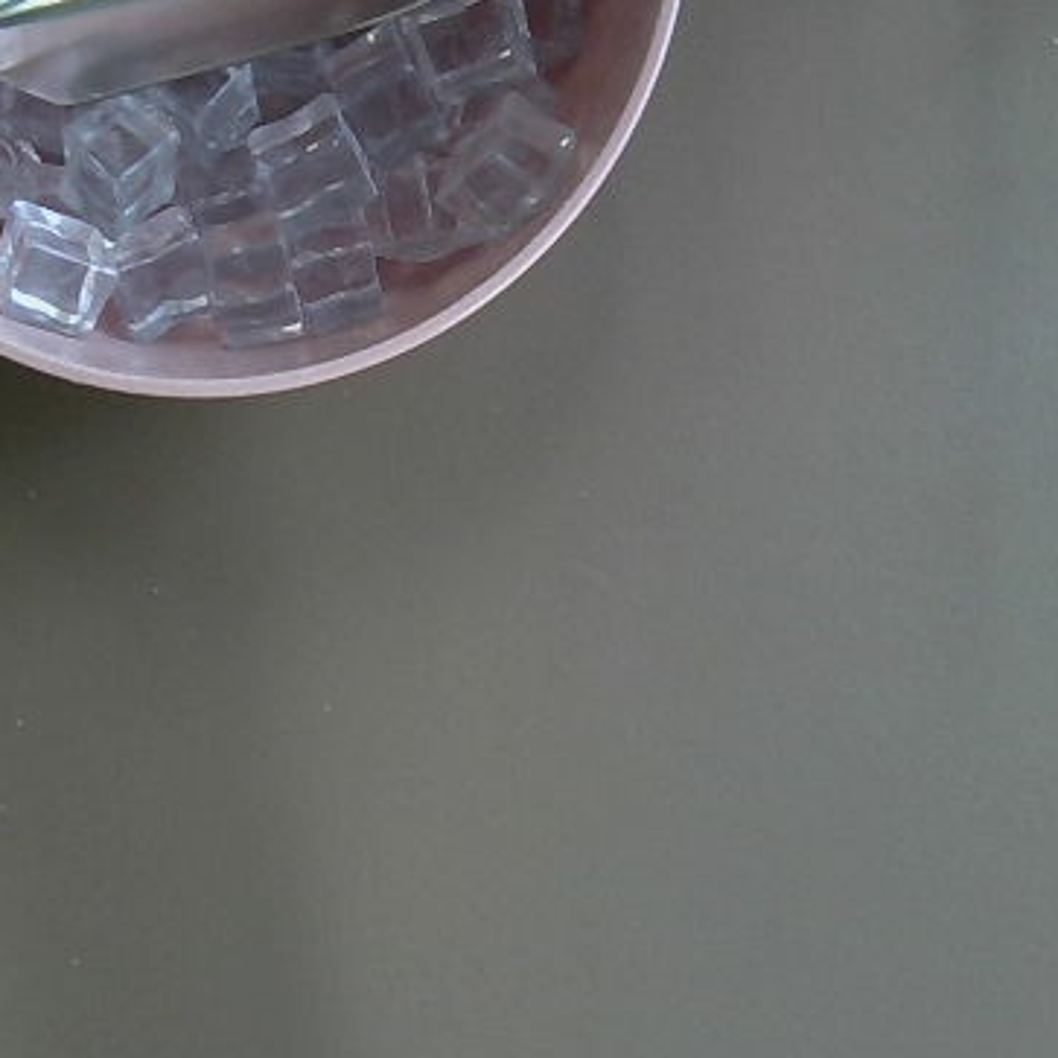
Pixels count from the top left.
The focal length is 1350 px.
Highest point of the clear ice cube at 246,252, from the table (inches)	2.4
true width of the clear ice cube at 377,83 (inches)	0.8
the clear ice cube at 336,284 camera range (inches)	12.3
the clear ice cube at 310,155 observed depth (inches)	12.2
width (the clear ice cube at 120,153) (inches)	1.0
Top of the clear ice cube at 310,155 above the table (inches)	2.2
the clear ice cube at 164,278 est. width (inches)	0.9
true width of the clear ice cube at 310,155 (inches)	0.9
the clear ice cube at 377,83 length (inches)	1.1
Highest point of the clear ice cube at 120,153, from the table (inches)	2.3
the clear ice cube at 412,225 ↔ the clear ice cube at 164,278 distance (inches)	2.3
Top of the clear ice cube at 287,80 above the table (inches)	2.2
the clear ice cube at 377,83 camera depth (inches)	12.1
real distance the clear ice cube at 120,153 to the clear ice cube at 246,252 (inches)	1.4
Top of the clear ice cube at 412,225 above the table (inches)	2.2
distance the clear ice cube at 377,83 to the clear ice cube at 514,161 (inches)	1.5
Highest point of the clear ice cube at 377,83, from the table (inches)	2.2
